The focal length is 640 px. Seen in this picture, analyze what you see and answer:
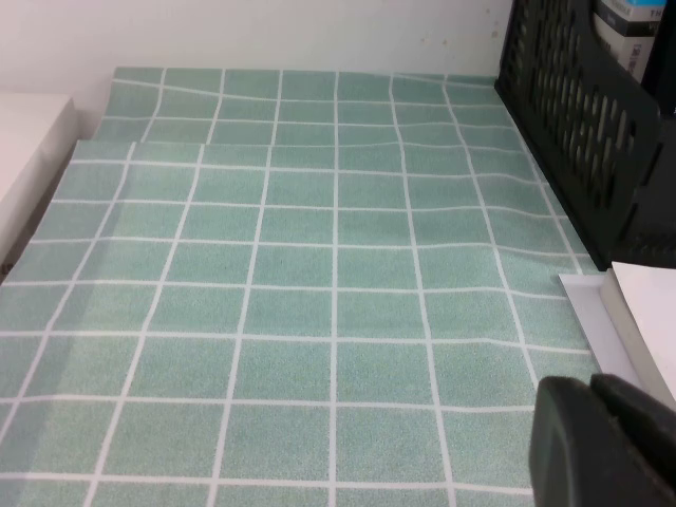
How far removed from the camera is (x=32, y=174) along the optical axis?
49.1 cm

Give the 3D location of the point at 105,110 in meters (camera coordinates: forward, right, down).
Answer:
(0.548, -0.198, -0.127)

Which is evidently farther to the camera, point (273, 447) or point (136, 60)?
point (136, 60)

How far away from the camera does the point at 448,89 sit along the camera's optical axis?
0.599 metres

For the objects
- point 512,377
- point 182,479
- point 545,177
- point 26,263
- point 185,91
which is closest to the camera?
point 182,479

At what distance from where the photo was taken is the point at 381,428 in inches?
11.76

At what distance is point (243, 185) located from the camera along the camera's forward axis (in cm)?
45.9

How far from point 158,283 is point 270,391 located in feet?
0.351

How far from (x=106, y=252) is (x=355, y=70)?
1.033ft

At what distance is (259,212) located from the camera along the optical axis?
1.422 ft

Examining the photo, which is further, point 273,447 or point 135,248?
point 135,248

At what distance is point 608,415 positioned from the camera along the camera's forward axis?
0.317 feet

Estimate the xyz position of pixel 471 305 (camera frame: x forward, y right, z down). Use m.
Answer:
(0.365, 0.075, 0.026)

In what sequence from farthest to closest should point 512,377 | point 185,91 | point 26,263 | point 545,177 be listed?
point 185,91 → point 545,177 → point 26,263 → point 512,377

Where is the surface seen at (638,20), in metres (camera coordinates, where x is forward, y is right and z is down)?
(0.374, 0.173, -0.139)

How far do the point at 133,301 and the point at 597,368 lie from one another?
0.252 meters

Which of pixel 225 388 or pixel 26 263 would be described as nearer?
pixel 225 388

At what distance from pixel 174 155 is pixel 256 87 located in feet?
0.435

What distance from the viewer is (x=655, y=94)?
1.270ft

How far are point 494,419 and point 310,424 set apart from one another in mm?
87

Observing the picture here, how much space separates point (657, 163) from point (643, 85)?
0.253 feet

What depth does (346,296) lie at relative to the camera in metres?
0.370

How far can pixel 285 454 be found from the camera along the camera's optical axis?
0.942ft
